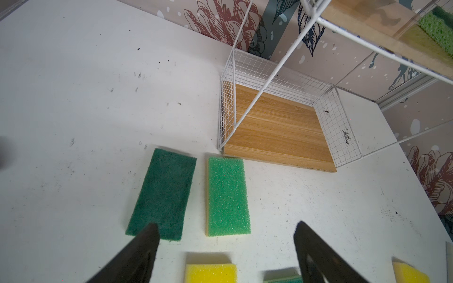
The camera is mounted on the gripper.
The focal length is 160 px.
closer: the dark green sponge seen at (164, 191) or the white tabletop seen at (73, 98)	dark green sponge
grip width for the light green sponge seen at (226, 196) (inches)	2.8
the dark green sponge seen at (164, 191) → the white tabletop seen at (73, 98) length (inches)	8.5
